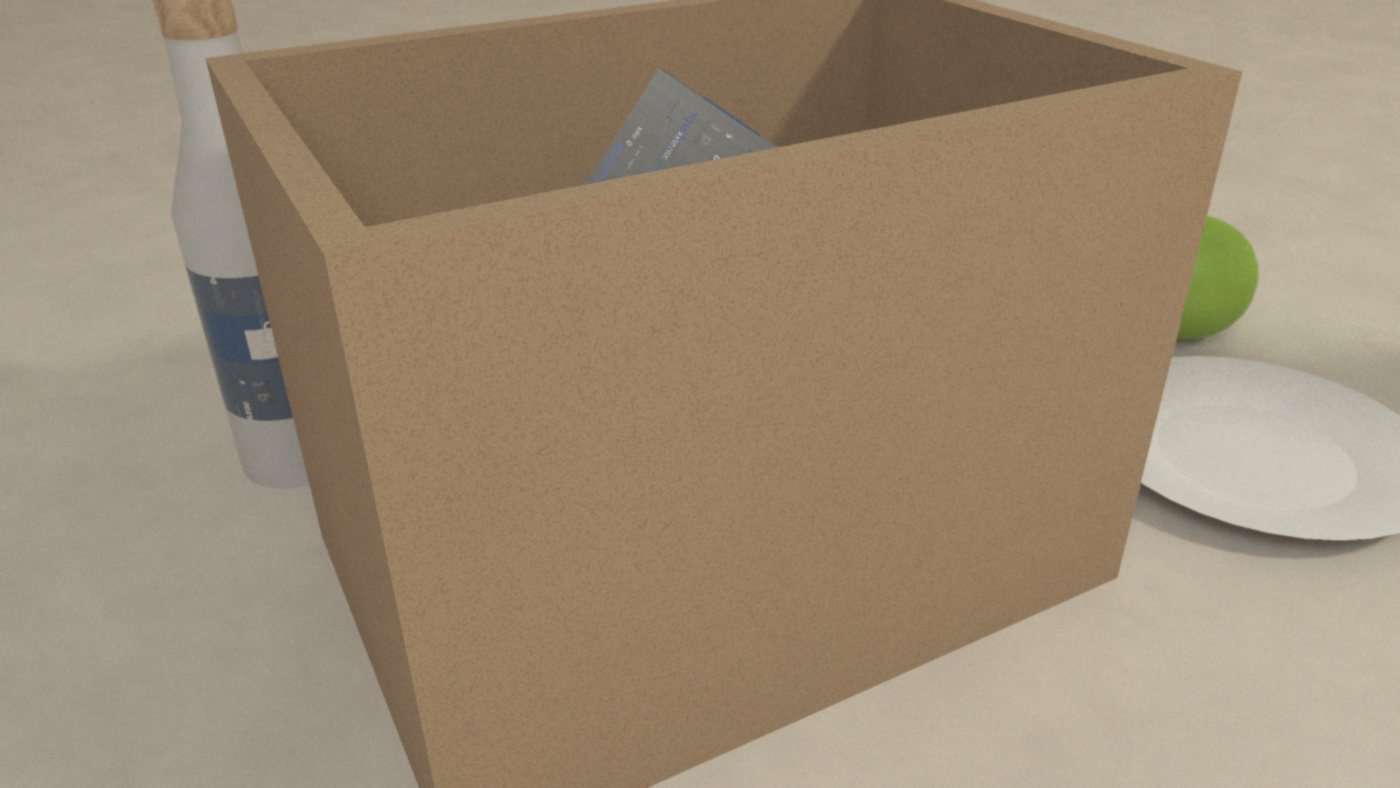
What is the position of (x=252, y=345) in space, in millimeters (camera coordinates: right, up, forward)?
(-205, 22, 496)

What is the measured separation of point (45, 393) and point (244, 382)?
0.197 meters

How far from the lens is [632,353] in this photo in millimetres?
293

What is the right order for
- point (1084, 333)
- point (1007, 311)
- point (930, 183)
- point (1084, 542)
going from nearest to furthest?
1. point (930, 183)
2. point (1007, 311)
3. point (1084, 333)
4. point (1084, 542)

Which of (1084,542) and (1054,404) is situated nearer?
(1054,404)

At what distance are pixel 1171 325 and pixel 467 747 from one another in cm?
29.2

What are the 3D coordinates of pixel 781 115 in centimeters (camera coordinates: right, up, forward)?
(3.8, 13.0, 50.7)

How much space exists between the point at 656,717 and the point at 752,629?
4.4 centimetres

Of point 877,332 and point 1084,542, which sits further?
point 1084,542

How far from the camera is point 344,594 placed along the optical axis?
470 millimetres

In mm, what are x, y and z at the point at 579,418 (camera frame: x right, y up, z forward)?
(-33, -7, 295)

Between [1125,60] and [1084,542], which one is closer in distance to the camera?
[1125,60]

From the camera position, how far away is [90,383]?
0.629 meters

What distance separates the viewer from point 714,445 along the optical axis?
1.060ft

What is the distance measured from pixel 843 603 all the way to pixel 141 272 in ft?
1.966

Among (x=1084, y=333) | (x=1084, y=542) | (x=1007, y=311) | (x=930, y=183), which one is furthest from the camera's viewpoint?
(x=1084, y=542)

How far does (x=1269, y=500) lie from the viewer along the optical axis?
515mm

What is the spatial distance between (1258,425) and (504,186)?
0.407 meters

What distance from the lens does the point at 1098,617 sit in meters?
0.454

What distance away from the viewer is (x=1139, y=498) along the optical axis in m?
0.524

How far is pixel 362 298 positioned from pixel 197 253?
271 millimetres

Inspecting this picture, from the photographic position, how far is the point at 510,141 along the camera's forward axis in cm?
44.9

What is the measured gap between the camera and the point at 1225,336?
66.3 centimetres
